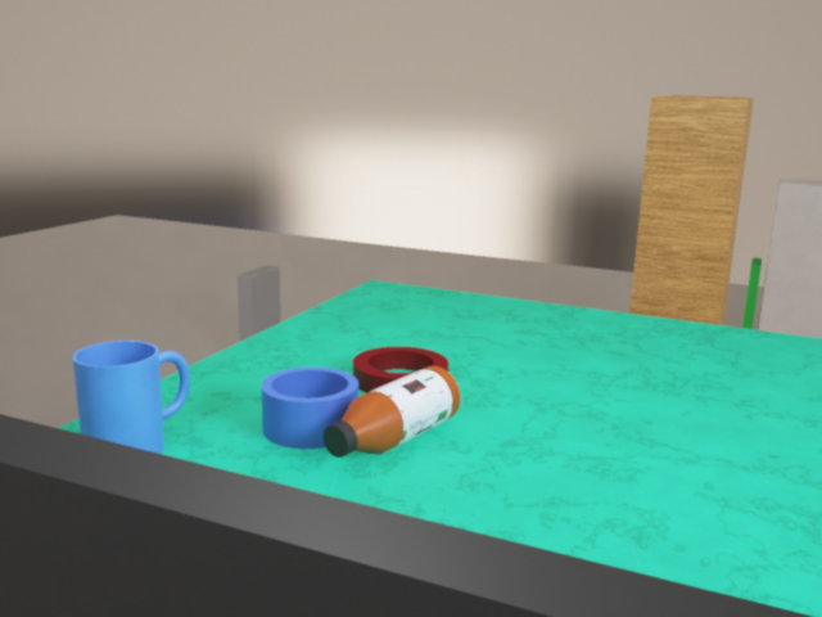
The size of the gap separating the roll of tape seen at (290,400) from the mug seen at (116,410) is 7.0 cm.
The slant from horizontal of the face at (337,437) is 89°.
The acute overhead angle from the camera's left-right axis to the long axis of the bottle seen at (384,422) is 52°.
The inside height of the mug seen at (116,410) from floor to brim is 9.4 cm.
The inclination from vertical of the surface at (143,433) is 1°.
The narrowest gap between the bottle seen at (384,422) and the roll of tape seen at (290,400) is 0.6 cm.
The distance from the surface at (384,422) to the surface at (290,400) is 9.4 cm.
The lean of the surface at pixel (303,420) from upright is 0°.
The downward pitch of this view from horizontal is 16°.
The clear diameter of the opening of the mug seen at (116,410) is 6.8 cm.
